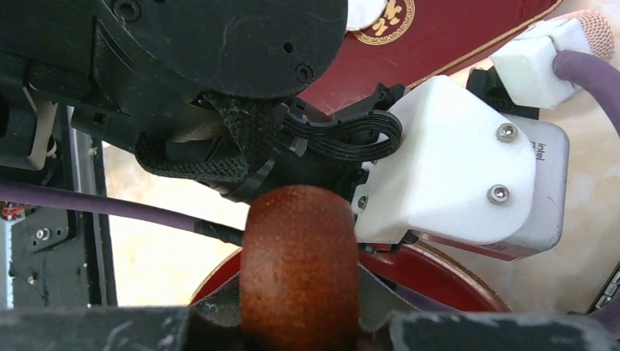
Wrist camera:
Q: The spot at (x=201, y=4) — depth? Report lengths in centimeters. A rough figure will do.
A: 7 centimetres.
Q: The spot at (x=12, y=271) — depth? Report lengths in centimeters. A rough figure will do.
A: 43 centimetres.
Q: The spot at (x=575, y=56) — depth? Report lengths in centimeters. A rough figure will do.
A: 9 centimetres.
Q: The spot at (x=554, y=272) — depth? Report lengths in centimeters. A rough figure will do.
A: 23 centimetres.
